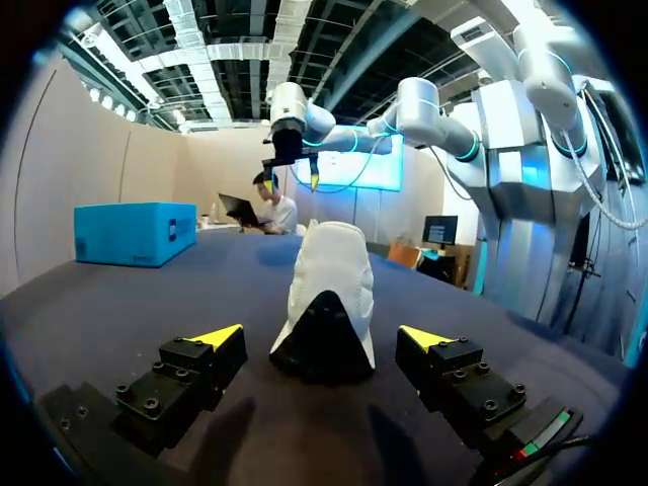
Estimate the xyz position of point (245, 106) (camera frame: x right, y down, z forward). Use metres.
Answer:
(-2.425, -4.462, 5.378)

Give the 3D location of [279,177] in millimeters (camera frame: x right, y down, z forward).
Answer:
(-480, -797, 2304)

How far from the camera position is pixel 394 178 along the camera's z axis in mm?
1930

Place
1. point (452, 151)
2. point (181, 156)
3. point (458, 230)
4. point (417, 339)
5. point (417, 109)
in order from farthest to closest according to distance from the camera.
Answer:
1. point (458, 230)
2. point (181, 156)
3. point (452, 151)
4. point (417, 109)
5. point (417, 339)

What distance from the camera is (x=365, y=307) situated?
0.493ft

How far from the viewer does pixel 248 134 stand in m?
2.213

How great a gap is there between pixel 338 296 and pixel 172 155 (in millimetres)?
2925

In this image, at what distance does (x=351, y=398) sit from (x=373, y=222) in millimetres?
2240

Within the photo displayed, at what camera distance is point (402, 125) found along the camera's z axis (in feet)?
1.537

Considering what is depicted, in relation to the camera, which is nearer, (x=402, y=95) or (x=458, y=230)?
(x=402, y=95)

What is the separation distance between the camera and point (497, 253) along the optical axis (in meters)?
0.567

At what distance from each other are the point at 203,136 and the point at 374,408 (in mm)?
2937

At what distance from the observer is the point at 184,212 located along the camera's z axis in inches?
21.29

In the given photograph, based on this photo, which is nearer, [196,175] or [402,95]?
[402,95]

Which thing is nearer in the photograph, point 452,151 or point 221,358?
point 221,358

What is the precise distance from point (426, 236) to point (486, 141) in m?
2.374

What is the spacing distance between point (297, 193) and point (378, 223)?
0.946 m

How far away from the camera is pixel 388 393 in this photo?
5.33 inches

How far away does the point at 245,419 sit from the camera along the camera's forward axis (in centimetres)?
9.9

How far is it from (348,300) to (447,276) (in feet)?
8.660

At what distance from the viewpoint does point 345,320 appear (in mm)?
135

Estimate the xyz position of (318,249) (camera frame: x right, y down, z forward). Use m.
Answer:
(-0.003, 0.001, 0.148)

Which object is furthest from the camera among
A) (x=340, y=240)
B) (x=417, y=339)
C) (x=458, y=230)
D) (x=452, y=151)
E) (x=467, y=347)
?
(x=458, y=230)
